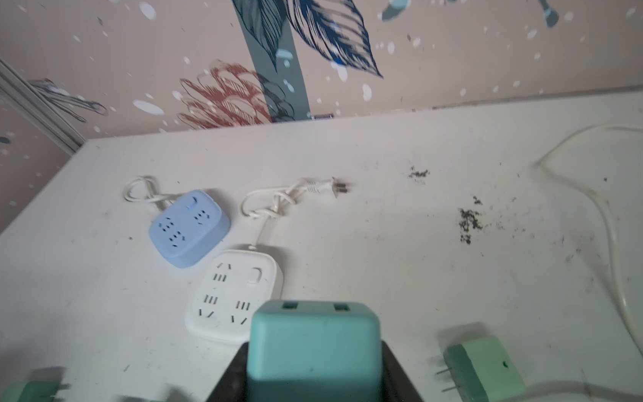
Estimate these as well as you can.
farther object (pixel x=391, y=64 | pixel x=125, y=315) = pixel x=391, y=64
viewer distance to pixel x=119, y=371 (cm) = 28.7
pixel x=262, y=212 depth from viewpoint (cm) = 35.2
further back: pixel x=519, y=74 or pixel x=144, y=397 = pixel x=519, y=74
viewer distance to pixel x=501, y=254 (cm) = 28.8
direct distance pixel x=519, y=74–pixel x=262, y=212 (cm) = 45.5
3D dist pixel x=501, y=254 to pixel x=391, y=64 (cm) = 32.2
